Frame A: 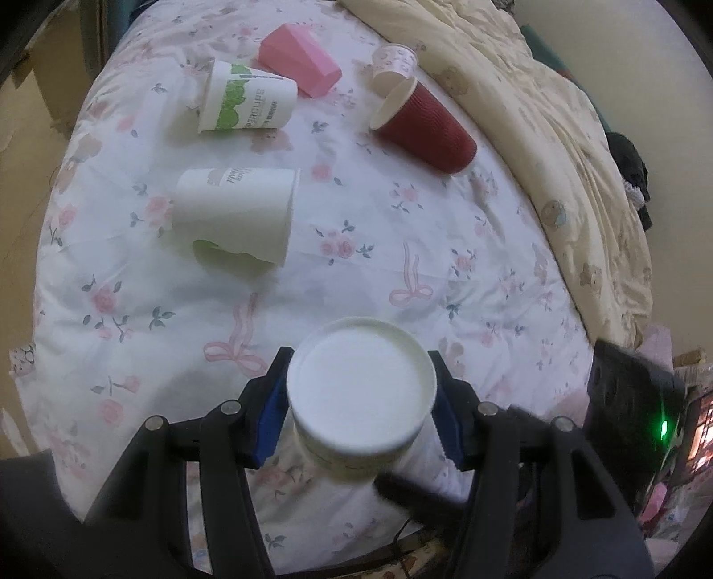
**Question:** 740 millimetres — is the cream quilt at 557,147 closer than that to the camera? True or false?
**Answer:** True

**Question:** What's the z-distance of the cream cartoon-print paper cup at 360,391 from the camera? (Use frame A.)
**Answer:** Roughly 85 millimetres

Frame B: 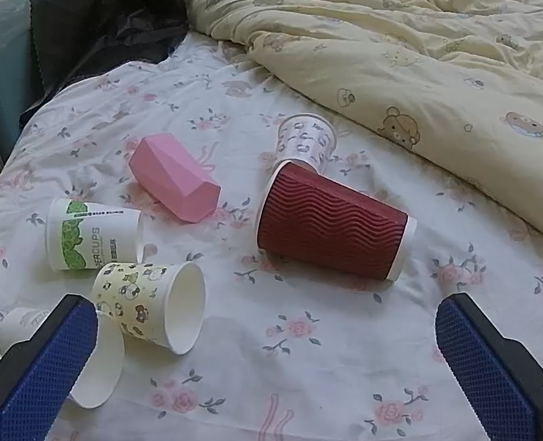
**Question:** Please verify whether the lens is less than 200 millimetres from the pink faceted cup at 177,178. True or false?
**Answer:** False

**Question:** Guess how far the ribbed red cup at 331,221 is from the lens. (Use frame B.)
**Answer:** Roughly 341 millimetres

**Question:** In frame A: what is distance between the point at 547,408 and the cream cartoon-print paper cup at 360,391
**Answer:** Roughly 390 millimetres

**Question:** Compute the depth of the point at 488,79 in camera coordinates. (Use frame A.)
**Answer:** Roughly 348 millimetres

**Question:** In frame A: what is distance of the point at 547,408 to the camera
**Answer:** Roughly 308 millimetres

